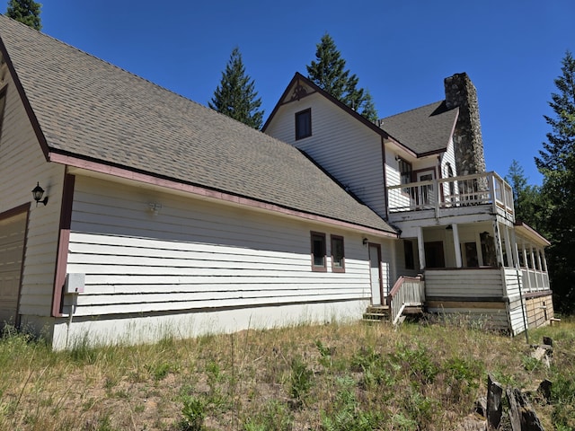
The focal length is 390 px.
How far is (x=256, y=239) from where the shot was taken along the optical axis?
10547mm

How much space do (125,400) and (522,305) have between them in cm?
1371

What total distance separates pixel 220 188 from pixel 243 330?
3.63 metres

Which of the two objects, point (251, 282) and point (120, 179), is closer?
point (120, 179)

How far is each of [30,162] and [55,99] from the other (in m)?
1.42

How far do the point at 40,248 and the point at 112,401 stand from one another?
4041 millimetres

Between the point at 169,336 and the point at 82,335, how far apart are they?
1.69m

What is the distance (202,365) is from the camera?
19.9 ft

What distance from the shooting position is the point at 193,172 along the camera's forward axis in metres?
8.86

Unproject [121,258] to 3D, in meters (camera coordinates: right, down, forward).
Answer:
(-3.15, 0.81, 7.32)

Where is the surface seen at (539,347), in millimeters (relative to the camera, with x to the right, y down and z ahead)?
(5438, 2859, 8320)

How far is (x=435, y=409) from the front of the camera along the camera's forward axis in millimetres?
4488

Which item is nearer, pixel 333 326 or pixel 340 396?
pixel 340 396

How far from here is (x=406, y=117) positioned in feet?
77.8

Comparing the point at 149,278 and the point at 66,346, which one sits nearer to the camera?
the point at 66,346

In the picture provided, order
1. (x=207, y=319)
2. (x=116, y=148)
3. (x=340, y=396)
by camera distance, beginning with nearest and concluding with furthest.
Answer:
(x=340, y=396)
(x=116, y=148)
(x=207, y=319)

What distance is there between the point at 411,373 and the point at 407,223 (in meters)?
11.1

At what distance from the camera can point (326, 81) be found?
3725 centimetres

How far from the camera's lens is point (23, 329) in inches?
274

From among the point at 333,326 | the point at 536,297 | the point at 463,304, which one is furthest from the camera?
the point at 536,297

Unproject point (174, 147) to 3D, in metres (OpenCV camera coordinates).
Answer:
(-2.83, -1.70, 9.66)

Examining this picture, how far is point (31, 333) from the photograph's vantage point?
6.80 m

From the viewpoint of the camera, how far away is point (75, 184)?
6.85 meters
